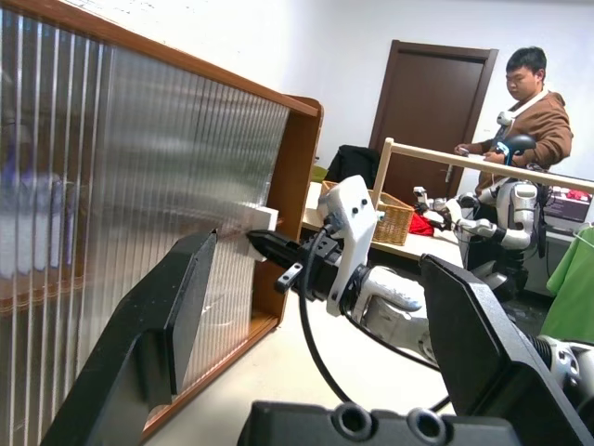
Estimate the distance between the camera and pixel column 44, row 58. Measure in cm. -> Along the camera's viewing axis, pixel column 44, row 58 is 16.8cm out.
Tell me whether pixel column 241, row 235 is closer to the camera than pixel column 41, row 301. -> no
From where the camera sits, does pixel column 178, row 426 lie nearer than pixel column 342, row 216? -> no
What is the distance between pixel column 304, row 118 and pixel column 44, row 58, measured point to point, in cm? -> Measured in 3D, the distance from pixel column 304, row 118 to pixel column 44, row 58 is 33.4cm.
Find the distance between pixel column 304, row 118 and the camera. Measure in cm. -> From the look of it, pixel column 304, row 118 is 47.1cm from the camera.
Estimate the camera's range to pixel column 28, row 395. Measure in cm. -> In camera coordinates, pixel column 28, row 395 has a depth of 21.1cm.
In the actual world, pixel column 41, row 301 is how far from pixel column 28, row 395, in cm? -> The vector from pixel column 41, row 301 to pixel column 28, row 395 has a length of 5.9cm.
